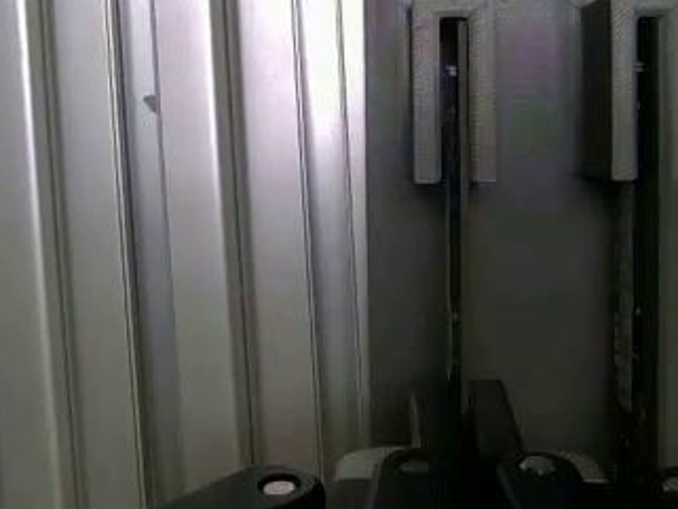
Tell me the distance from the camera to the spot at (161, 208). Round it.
About 7 inches
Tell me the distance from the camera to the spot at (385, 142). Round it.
About 7 inches
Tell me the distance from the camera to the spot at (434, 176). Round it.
About 6 inches
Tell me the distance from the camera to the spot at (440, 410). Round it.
About 6 inches
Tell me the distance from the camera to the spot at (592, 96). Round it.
About 6 inches
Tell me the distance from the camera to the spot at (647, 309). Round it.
About 6 inches
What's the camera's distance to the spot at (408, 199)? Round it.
About 7 inches
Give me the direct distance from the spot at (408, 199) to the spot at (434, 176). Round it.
About 1 inch
